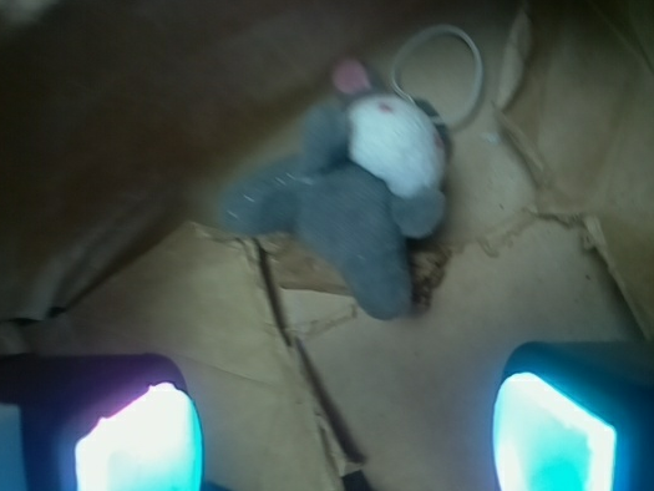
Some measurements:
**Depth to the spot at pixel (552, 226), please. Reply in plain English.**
Depth: 129 mm.

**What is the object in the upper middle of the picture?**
A small plush animal toy

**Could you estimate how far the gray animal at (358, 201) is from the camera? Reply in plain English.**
Roughly 108 mm.

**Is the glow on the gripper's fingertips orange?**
No, it's mostly cyan.

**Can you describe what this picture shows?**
A gray plush animal with a white face and a loop of cord lies on worn, torn brown cardboard, with two brightly glowing gripper fingertips in the lower corners.

